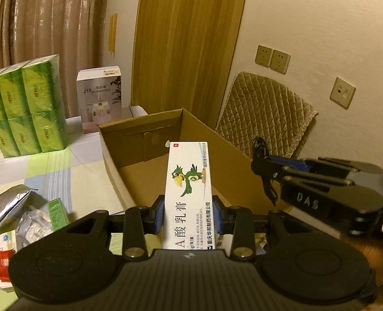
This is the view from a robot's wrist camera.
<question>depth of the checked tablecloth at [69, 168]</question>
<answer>40.2 cm</answer>
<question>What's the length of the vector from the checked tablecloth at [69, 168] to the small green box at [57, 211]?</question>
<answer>18.4 cm</answer>
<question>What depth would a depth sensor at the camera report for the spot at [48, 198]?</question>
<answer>31.8 cm</answer>
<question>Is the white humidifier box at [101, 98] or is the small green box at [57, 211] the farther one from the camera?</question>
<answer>the white humidifier box</answer>
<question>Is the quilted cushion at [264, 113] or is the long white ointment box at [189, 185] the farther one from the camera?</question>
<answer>the quilted cushion</answer>
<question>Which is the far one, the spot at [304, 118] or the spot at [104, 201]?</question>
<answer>the spot at [304, 118]</answer>
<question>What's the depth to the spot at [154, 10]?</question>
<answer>50.6 cm</answer>
